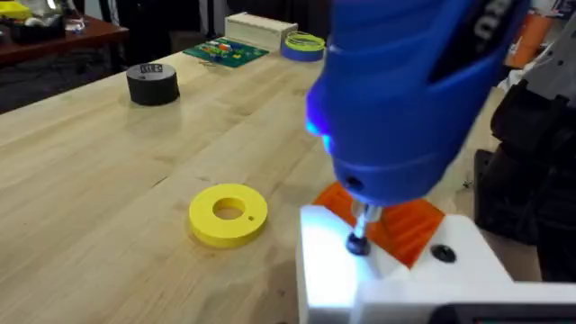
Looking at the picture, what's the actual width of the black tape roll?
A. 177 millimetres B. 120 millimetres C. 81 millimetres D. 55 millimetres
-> C
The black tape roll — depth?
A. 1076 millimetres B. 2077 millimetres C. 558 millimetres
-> C
